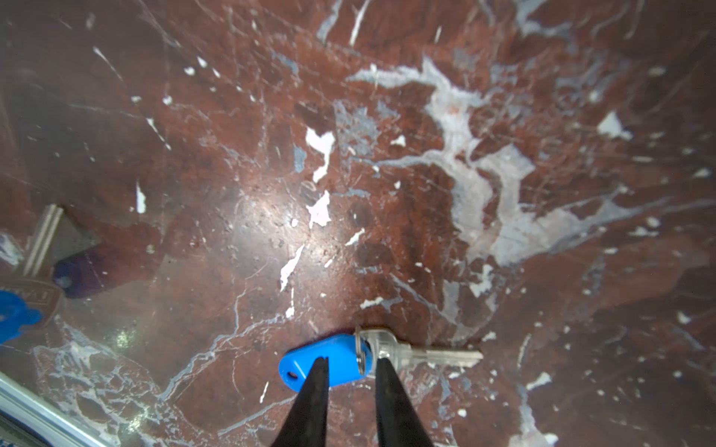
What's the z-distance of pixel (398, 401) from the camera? Roughly 7.0 centimeters
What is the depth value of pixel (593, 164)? Roughly 7.8 centimeters
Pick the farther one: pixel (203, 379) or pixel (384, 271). Pixel (203, 379)
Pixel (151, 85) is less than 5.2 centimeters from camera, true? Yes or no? No
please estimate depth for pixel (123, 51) Roughly 9.5 centimeters
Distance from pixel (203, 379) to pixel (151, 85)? Roughly 13.6 centimeters
